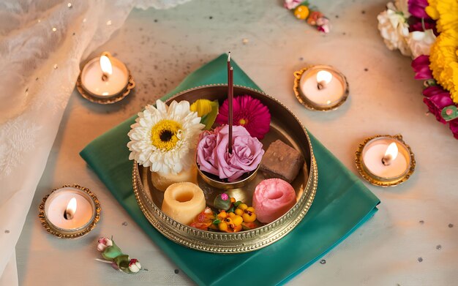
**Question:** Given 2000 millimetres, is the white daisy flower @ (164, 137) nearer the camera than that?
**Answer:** yes

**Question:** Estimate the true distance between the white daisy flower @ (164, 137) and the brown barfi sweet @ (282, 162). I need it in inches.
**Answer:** roughly 5.0 inches

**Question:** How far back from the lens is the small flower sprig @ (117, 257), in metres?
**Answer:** It's roughly 0.989 metres from the lens.

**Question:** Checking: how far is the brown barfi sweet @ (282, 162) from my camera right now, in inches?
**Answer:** Somewhere near 38.9 inches.

